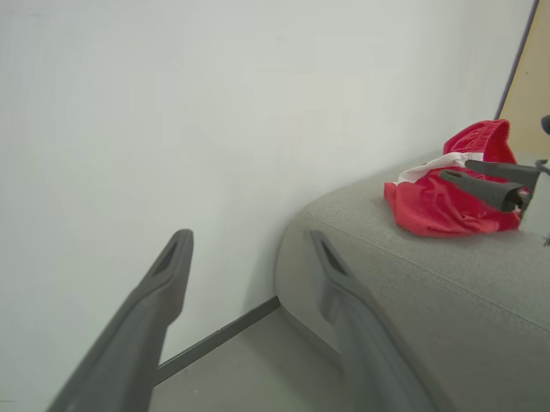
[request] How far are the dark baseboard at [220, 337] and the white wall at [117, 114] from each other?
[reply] 0.525 metres
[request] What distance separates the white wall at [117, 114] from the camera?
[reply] 0.325 metres
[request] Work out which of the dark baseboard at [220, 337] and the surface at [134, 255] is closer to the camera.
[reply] The surface at [134, 255]
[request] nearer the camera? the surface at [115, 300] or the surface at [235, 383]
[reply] The surface at [115, 300]
